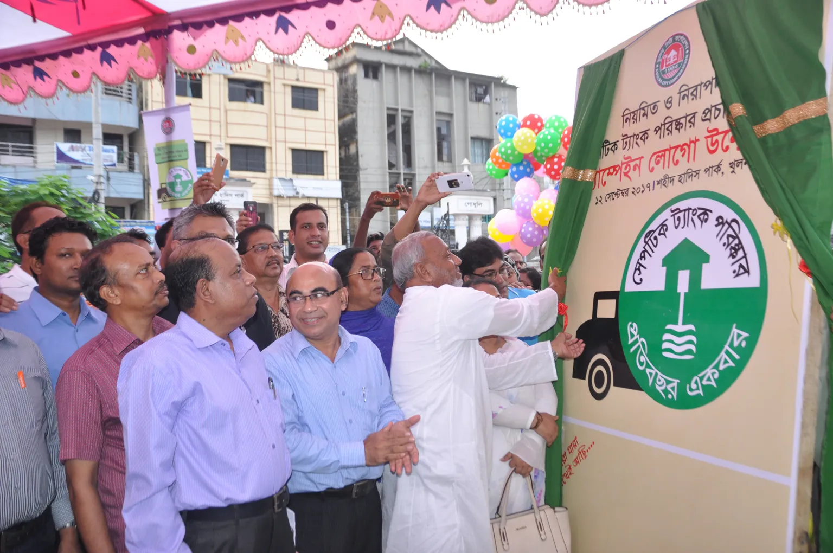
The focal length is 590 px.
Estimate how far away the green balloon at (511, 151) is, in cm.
690.2
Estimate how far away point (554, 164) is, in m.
6.293
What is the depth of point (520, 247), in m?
7.883
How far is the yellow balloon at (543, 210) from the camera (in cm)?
657.8
